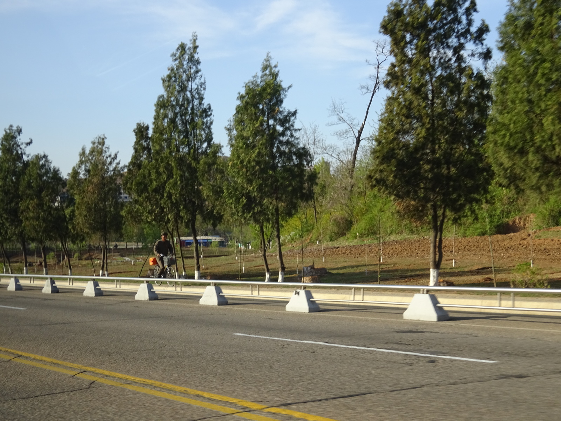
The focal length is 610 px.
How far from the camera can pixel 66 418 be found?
6.09 metres

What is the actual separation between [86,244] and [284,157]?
5148 centimetres

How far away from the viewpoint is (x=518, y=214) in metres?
43.6

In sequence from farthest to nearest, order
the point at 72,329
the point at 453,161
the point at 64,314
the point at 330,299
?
the point at 453,161, the point at 330,299, the point at 64,314, the point at 72,329

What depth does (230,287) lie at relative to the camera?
27.9 metres

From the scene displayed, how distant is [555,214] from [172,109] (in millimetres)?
25208

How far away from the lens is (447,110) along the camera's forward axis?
76.9 feet

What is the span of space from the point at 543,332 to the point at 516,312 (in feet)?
11.4

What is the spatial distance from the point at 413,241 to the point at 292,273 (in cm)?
1087

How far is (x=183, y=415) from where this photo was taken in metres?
6.04

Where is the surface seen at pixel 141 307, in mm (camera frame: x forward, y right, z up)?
(18266, -4158, -2917)

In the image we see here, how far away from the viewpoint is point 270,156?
3080 centimetres

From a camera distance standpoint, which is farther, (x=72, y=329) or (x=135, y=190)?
(x=135, y=190)

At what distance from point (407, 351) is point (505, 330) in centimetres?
320

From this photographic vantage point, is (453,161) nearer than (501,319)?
No

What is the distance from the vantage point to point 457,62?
23.6 meters

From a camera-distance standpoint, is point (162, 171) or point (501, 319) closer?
point (501, 319)

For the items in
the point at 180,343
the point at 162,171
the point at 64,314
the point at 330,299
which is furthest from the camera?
the point at 162,171

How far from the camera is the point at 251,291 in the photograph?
20.8 metres

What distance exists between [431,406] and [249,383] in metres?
2.33

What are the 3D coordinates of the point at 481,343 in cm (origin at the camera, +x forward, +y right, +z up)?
(1010, 333, -220)

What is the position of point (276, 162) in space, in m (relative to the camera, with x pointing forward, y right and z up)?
(31.20, -0.22, 2.47)

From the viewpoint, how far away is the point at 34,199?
48.8m
